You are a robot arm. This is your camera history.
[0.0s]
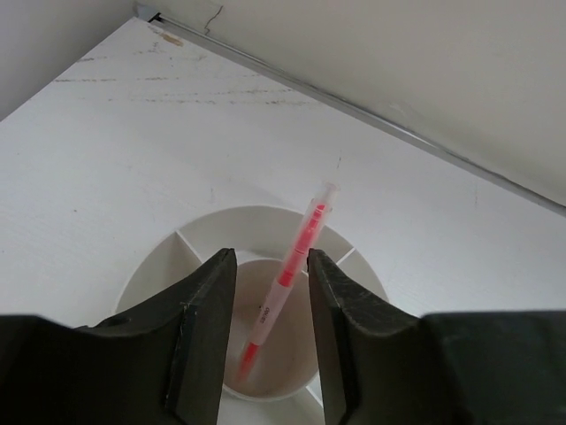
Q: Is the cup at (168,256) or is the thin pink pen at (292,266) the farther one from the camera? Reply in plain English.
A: Of the two, the cup at (168,256) and the thin pink pen at (292,266), the farther is the cup.
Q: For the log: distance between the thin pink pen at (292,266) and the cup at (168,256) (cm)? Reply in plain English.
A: The distance separating the thin pink pen at (292,266) and the cup at (168,256) is roughly 7.5 centimetres.
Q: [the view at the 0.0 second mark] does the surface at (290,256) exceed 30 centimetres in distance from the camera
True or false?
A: False
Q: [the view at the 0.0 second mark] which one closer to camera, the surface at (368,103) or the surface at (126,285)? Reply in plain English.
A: Comparing the surface at (368,103) with the surface at (126,285), the nearer to the camera is the surface at (126,285).
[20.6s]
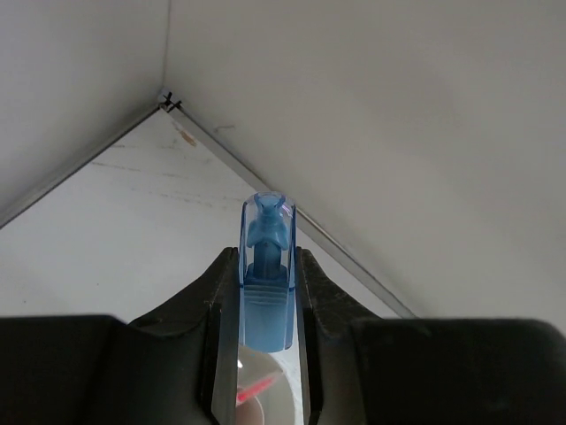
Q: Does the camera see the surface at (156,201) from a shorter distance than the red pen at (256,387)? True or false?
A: False
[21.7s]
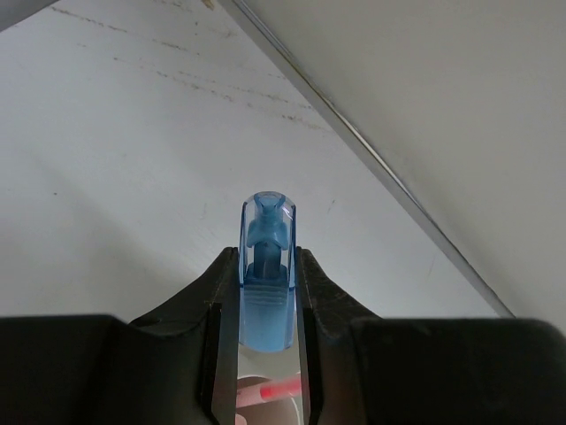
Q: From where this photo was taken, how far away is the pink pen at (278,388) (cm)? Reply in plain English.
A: The z-distance from the camera to the pink pen at (278,388) is 18.4 centimetres.
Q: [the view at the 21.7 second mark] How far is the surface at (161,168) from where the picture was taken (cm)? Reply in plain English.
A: The camera sees the surface at (161,168) at a depth of 29.6 centimetres.
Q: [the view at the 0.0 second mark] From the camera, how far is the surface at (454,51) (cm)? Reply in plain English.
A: The surface at (454,51) appears at a camera distance of 31.8 centimetres.
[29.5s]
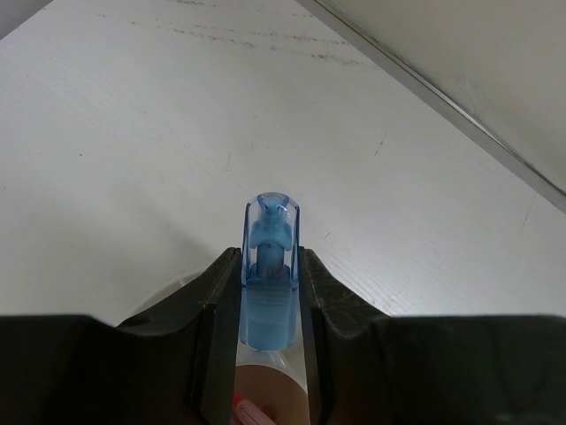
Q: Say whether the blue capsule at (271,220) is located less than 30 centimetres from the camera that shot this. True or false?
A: True
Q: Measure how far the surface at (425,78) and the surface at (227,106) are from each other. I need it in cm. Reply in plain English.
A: Measured in 3D, the distance from the surface at (425,78) to the surface at (227,106) is 19.7 centimetres.
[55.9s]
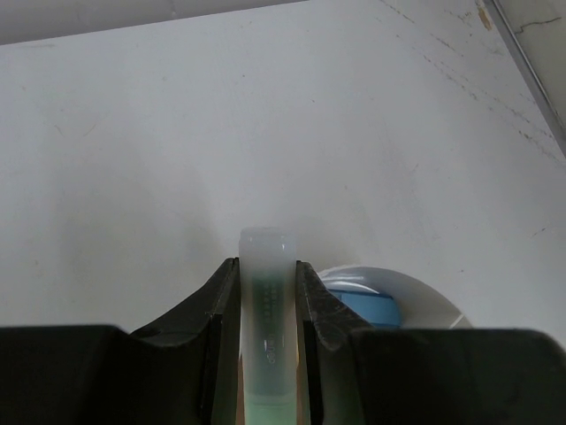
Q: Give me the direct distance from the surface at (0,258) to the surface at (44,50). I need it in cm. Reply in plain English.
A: The actual distance between the surface at (0,258) and the surface at (44,50) is close to 19.3 centimetres.
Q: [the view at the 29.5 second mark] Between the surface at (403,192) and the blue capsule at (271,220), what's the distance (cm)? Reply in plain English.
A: The estimated distance from the blue capsule at (271,220) to the surface at (403,192) is 19.0 centimetres.
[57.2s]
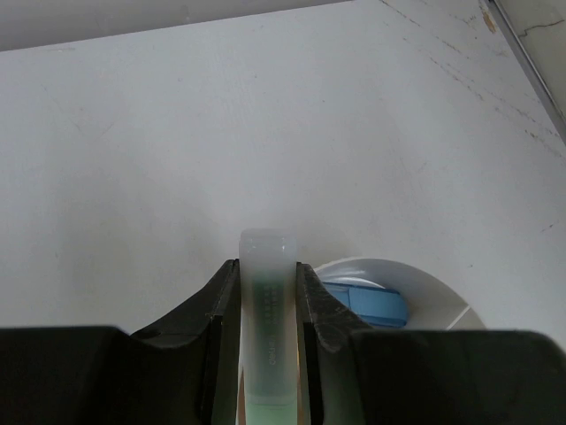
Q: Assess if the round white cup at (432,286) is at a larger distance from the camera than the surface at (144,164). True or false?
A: False
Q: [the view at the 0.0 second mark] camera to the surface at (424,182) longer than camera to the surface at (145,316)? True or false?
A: True
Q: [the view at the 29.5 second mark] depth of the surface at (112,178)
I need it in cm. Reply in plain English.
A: The camera depth at the surface at (112,178) is 26.6 centimetres.
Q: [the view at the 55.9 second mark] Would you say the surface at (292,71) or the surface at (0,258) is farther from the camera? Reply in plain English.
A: Between the surface at (292,71) and the surface at (0,258), the object deeper in the scene is the surface at (292,71).
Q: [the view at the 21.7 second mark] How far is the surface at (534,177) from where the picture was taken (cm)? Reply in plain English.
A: The picture puts the surface at (534,177) at a depth of 30.5 centimetres.
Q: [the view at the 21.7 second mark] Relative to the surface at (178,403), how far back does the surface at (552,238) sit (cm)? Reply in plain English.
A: The extra depth of the surface at (552,238) over the surface at (178,403) is 27.7 centimetres.
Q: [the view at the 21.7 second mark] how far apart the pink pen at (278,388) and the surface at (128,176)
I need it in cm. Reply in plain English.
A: From the pink pen at (278,388) to the surface at (128,176) it is 20.4 centimetres.
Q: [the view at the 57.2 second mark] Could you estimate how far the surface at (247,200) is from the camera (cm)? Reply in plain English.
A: From the lens, the surface at (247,200) is about 30.5 centimetres away.
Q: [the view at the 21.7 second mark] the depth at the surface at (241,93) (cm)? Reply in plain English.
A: Looking through the camera, the surface at (241,93) is about 33.8 centimetres away.
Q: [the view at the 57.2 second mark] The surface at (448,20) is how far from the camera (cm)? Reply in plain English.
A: Relative to the camera, the surface at (448,20) sits at a depth of 38.5 centimetres.
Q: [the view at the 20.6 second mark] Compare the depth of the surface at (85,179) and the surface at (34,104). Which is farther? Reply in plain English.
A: Between the surface at (85,179) and the surface at (34,104), the one lying at greater depth is the surface at (85,179).
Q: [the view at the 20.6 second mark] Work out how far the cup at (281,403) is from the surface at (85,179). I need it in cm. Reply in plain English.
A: The distance separating the cup at (281,403) and the surface at (85,179) is roughly 34.8 centimetres.
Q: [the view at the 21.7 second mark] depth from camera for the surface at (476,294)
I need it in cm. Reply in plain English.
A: Judging by eye, the surface at (476,294) is 42.9 centimetres from the camera.
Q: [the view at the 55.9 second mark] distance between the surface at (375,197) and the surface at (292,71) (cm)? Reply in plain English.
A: The surface at (375,197) and the surface at (292,71) are 14.7 centimetres apart.
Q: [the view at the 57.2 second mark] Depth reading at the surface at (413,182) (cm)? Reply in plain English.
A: Measured from the camera, the surface at (413,182) is 32.6 centimetres away.
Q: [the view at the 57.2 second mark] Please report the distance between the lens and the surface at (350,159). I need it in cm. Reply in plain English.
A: The z-distance from the camera to the surface at (350,159) is 32.5 centimetres.
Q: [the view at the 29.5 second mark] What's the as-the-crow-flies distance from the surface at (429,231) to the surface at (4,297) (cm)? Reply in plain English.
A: In the real scene, the surface at (429,231) and the surface at (4,297) are separated by 32.6 centimetres, point to point.
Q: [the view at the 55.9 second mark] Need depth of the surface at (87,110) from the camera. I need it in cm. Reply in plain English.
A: The surface at (87,110) has a depth from the camera of 30.4 centimetres.
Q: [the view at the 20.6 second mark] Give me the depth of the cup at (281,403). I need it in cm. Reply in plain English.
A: The cup at (281,403) has a depth from the camera of 34.7 centimetres.
